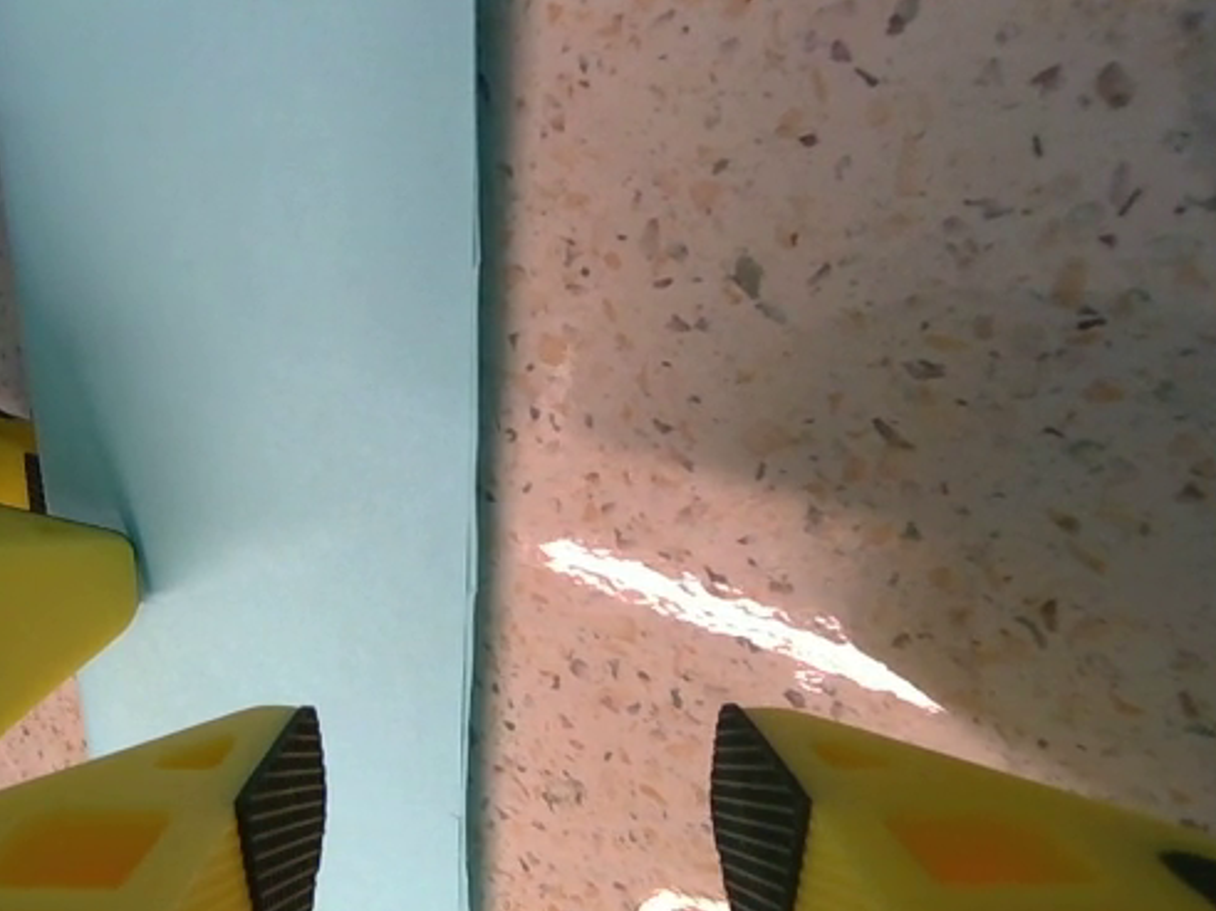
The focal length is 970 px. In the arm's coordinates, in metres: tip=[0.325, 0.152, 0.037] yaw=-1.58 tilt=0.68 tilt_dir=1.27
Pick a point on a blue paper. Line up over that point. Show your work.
Blue paper: pixel (229, 11)
Going straight down, the gripper lands at: (674, 626)
Offset right in the picture ≈ -0.065 m
Offset up in the picture ≈ 0.073 m
Picture right, in the arm's axes = (cos(yaw), sin(yaw)) = (cos(-1.58), sin(-1.58)) = (-0.009, -1.000)
Picture up, in the arm's axes = (-sin(yaw), cos(yaw)) = (1.000, -0.009)
Move = offset right · picture right + offset up · picture up = -0.065 · (-0.009, -1.000) + 0.073 · (1.000, -0.009) = (0.074, 0.064) m
Target = tip + move = (0.325, 0.152) + (0.074, 0.064) = (0.399, 0.216) m
Distance to move = √(0.074² + 0.064²) = 0.098 m
Lined up to begin with (within 0.02 m)? 0.098 ≥ 0.02, so no
